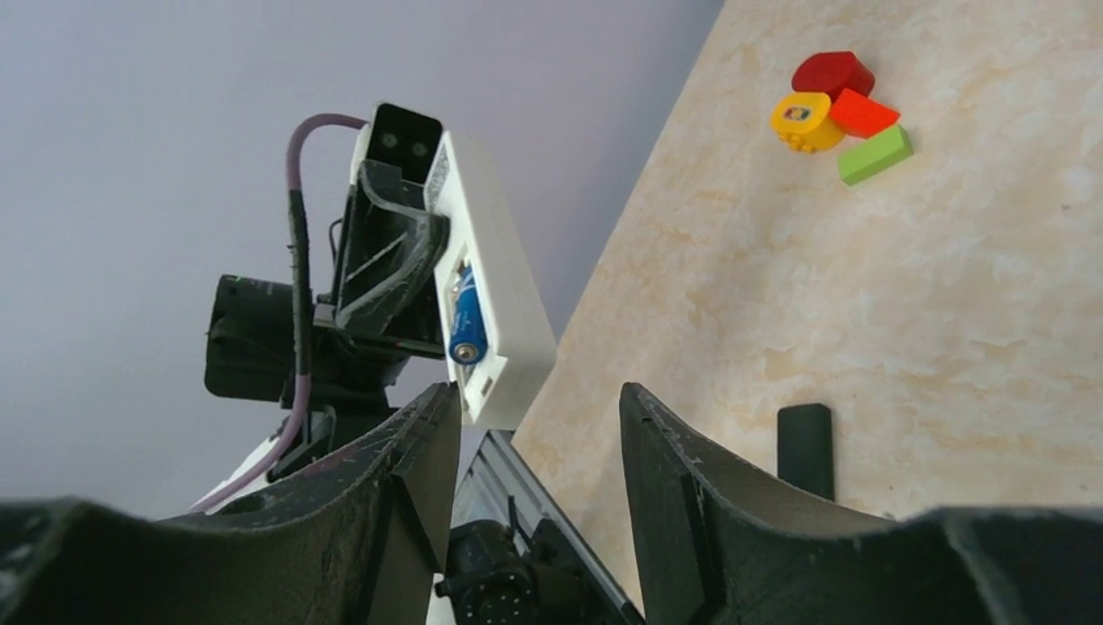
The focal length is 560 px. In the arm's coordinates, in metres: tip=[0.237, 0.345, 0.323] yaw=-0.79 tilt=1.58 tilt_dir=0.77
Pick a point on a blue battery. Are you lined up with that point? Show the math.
Blue battery: at (468, 331)
Spot straight below the gripper: (1008, 592)
Offset right in the picture: about -0.014 m
Offset up in the picture: about 0.022 m
Picture right, in the arm's axes = (cos(yaw), sin(yaw)) = (cos(-0.79), sin(-0.79)) = (0.704, -0.710)
Picture up, in the arm's axes = (-sin(yaw), cos(yaw)) = (0.710, 0.704)
Move = offset right * picture right + offset up * picture up = -0.014 * (0.704, -0.710) + 0.022 * (0.710, 0.704) = (0.006, 0.025) m
Goal = tip + move = (0.237, 0.345) + (0.006, 0.025) = (0.243, 0.370) m
Distance to move = sqrt(0.006^2 + 0.025^2) = 0.026 m
Lined up (within 0.02 m)? 0.026 >= 0.02, so no
